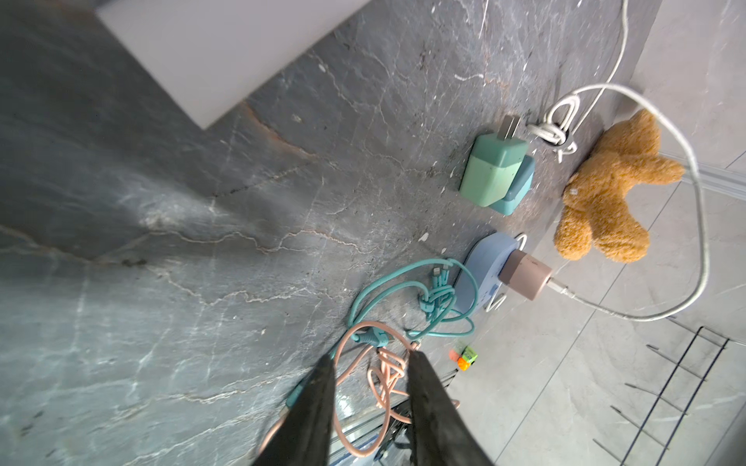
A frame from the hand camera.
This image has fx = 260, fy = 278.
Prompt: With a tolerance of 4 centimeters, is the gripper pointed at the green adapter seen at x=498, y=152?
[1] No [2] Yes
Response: [1]

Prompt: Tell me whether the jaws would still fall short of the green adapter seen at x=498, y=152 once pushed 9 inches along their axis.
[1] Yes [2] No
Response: [2]

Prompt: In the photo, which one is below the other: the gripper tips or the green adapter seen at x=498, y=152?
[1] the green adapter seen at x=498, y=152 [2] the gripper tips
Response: [2]

